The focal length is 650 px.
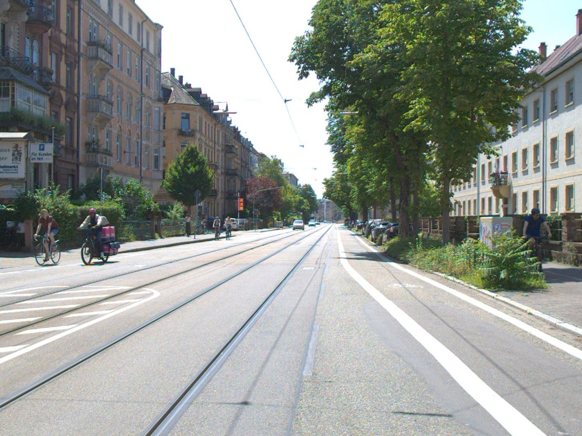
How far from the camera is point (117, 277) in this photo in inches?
650

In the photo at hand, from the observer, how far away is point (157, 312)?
33.7 feet

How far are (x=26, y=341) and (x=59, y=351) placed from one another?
85 centimetres

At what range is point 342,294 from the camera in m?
12.9

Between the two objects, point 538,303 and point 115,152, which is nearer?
point 538,303

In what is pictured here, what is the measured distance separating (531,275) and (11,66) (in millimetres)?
29019

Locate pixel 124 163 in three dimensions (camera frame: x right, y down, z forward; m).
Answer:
(-14.50, -4.55, 55.92)

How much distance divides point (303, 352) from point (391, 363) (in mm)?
1023

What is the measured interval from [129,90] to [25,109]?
25.1m

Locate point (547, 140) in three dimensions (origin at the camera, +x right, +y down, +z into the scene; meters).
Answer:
(16.67, -4.83, 42.40)

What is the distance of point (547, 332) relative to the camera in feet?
29.9

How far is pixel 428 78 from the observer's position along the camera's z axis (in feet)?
67.8

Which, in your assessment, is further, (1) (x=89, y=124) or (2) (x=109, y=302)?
(1) (x=89, y=124)

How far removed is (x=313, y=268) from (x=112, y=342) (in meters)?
11.6

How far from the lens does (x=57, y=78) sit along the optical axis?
4253 centimetres

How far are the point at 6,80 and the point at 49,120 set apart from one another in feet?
10.3

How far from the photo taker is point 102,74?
49.7m

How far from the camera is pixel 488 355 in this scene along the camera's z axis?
716 cm

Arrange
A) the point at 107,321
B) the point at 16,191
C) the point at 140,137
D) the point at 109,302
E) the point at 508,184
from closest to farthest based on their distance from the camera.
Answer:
the point at 107,321 → the point at 109,302 → the point at 16,191 → the point at 508,184 → the point at 140,137

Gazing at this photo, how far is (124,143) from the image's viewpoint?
183 ft

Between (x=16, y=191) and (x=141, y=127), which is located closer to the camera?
(x=16, y=191)

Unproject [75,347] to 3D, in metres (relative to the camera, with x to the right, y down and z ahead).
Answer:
(-2.51, 1.44, 7.44)

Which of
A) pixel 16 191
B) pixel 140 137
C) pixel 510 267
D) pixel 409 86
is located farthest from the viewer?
pixel 140 137
